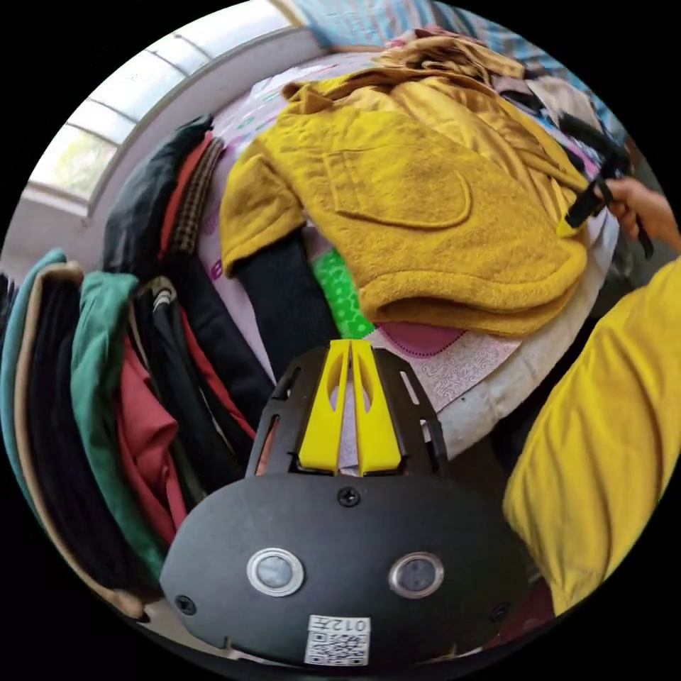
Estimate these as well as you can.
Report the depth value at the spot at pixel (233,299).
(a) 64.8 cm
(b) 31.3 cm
(b) 31.3 cm
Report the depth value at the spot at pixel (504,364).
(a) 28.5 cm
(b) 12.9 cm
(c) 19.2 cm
(c) 19.2 cm
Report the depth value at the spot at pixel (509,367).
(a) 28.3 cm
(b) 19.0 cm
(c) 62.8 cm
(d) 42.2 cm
(b) 19.0 cm
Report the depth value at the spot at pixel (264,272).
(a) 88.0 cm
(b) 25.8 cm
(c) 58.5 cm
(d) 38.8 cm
(b) 25.8 cm
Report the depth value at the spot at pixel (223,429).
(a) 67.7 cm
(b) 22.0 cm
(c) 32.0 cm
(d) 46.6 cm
(b) 22.0 cm
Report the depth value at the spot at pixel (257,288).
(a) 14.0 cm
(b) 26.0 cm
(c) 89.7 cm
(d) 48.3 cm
(b) 26.0 cm
